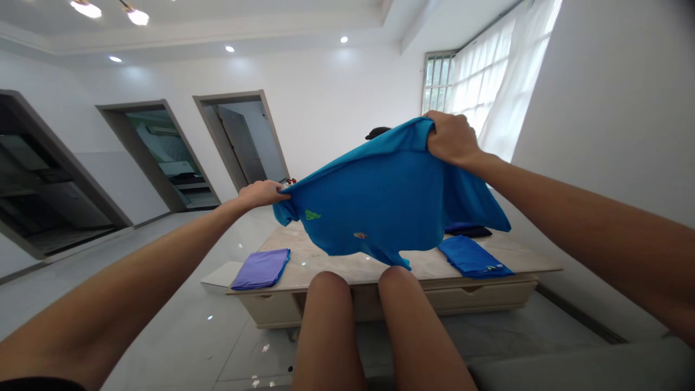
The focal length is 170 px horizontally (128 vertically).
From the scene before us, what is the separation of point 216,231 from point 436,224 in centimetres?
45.8

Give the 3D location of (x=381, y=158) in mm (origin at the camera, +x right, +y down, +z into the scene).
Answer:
(77, -105, 352)

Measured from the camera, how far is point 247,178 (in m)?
3.25

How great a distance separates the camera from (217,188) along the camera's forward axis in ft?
10.31

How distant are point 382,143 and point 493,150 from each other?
2190 mm

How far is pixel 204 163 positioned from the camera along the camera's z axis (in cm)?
274.7

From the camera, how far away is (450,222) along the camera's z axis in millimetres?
425

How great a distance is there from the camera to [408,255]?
78.3 cm

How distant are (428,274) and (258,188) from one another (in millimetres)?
745

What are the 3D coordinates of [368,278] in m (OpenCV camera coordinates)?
(0.096, 0.434, 0.669)

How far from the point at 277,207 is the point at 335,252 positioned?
324mm

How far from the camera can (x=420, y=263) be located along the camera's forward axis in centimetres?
73.0

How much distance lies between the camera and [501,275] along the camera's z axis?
2.085ft

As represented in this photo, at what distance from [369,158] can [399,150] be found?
6.2 cm

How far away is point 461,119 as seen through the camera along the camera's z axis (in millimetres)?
269

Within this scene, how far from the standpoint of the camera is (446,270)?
0.68 m

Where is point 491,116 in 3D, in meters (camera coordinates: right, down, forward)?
(1.498, -1.086, 1.727)

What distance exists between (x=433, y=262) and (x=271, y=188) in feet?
2.49
